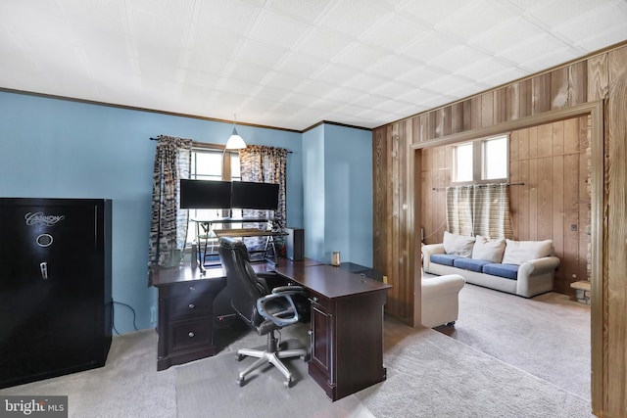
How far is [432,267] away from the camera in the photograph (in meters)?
6.20

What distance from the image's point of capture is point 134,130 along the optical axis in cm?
321

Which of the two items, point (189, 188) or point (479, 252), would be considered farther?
point (479, 252)

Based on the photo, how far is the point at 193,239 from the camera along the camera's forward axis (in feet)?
11.7

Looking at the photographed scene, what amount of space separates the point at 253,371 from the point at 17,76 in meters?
3.28

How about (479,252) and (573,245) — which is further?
(479,252)

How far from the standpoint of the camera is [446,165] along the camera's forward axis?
267 inches

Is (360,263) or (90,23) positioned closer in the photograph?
(90,23)

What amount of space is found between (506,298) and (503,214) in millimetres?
1750

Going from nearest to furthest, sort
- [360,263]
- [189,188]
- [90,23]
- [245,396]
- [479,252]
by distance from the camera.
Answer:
[90,23], [245,396], [189,188], [360,263], [479,252]

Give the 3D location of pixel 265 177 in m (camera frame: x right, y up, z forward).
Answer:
(-0.65, 0.42, 3.84)

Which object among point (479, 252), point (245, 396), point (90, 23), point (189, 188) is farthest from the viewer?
point (479, 252)

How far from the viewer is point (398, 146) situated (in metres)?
3.72

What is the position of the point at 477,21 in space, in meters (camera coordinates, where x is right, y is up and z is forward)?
(0.99, 1.14, 1.72)

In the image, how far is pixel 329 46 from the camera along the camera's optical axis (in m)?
2.02

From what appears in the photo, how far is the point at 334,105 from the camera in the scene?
319cm

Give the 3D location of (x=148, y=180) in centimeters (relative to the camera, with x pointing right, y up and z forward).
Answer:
(-190, 33, 329)

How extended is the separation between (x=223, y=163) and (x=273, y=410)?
279 centimetres

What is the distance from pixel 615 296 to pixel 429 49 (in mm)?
2134

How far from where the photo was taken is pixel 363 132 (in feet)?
13.4

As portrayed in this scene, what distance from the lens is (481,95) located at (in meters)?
2.77

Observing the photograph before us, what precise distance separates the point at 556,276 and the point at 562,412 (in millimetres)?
3859

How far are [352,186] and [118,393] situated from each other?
323cm
